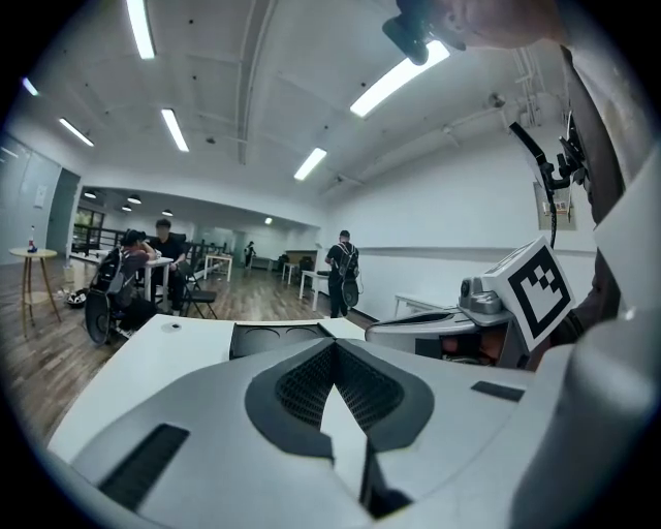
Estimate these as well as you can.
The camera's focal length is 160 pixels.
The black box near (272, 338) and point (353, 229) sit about 11 ft from each other.
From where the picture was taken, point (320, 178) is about 13 ft away.
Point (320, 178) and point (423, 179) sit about 9 ft from each other.
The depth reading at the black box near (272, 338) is 1 ft.
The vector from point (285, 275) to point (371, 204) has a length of 15 ft.
